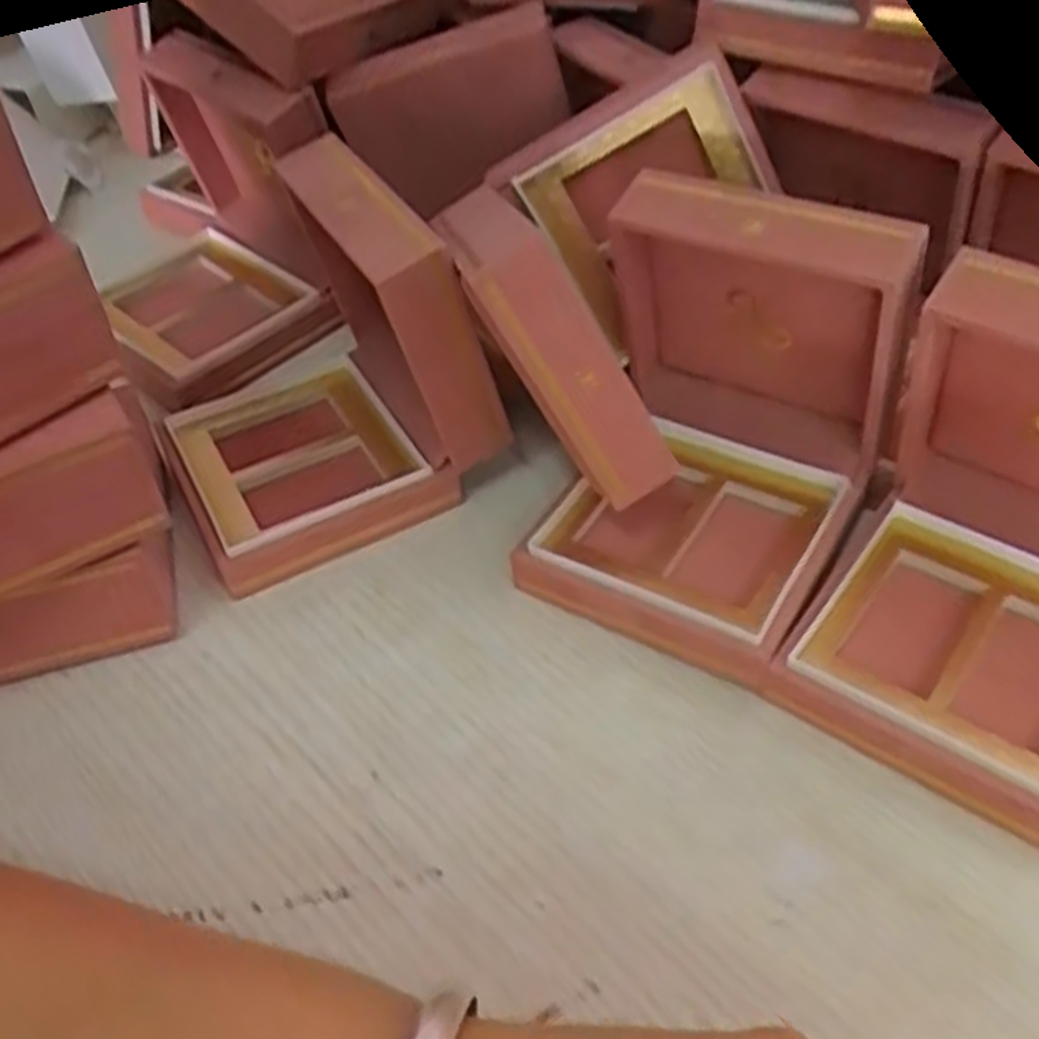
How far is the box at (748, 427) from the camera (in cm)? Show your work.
Opposite edges: (787, 197), (657, 648)
True span ≈ 14.5 cm
Apparent span = √((787 - 657)² + (648 - 197)²) = 469 px
Focal length ≈ 1010 px
Distance from the camera = focal length × true span / apparent span = 1010 × 14.5 / 469 = 31.2 cm
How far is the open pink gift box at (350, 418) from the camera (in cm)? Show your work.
Opposite edges: (285, 155), (438, 514)
True span ≈ 13.5 cm
Apparent span = √((438 - 285)² + (514 - 155)²) = 390 px
Distance from the camera = focal length × true span / apparent span = 1010 × 13.5 / 390 = 35.0 cm
